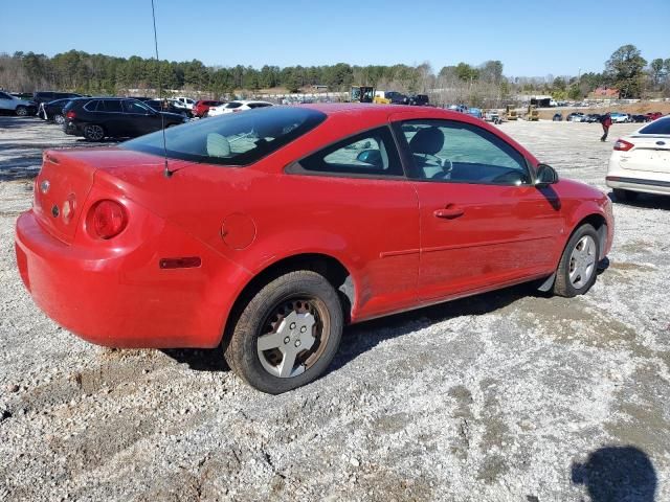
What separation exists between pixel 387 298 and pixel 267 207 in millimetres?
1016

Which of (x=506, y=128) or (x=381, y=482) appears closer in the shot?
(x=381, y=482)

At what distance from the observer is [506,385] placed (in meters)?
3.21

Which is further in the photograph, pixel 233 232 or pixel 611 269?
pixel 611 269

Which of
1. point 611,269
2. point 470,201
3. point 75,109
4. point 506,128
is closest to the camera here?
point 470,201

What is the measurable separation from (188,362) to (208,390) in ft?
1.18

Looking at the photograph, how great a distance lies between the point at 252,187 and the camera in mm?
2691

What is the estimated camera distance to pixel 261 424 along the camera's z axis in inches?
108

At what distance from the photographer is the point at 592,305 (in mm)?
4539

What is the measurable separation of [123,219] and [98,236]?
144 millimetres

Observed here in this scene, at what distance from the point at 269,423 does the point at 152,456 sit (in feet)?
1.90

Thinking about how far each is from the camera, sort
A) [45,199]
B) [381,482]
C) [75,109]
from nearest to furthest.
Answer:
[381,482]
[45,199]
[75,109]

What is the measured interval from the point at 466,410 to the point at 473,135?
1.98 meters

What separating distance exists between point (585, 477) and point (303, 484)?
1277mm

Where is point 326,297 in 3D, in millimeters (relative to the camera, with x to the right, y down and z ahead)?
(-49, 255, 2977)

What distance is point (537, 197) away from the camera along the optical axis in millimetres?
4020

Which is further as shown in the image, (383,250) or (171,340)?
(383,250)

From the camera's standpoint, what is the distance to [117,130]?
1903 cm

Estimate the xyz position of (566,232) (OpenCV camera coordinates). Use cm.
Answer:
(186, -15, 437)

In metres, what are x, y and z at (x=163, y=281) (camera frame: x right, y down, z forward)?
(-0.78, 0.14, 2.47)

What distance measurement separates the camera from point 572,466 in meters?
2.52

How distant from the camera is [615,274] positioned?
5.39m

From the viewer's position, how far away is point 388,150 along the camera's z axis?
3287 mm
